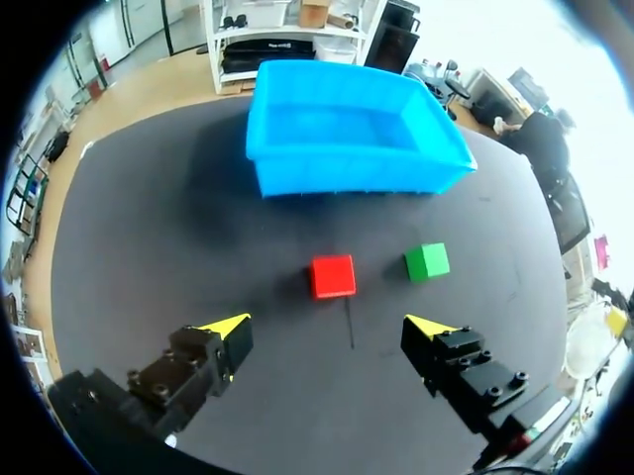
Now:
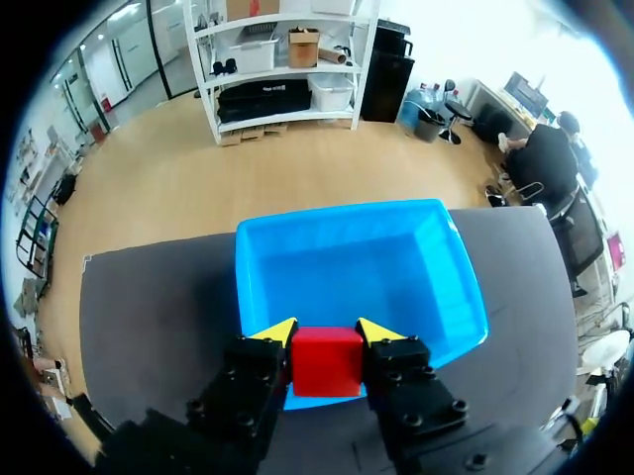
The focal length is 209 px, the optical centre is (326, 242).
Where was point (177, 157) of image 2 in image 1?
[176, 105]
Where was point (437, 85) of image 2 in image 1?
[439, 64]
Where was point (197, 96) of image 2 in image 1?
[200, 52]
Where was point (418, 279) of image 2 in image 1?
[406, 143]
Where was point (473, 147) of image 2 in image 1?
[468, 125]
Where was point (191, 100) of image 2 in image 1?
[193, 56]
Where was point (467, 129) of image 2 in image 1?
[464, 109]
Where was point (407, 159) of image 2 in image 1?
hidden
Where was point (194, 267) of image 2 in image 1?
[204, 120]
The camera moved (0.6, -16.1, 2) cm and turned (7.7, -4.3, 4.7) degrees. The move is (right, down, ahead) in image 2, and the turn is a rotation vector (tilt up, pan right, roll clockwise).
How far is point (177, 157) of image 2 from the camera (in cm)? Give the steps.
Same point in image 1: (176, 105)
Lens distortion: too large to triangulate
Depth ~ 127.5 cm
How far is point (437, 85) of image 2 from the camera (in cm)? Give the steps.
Same point in image 1: (439, 64)
Lens distortion: too large to triangulate
Depth ~ 135.2 cm
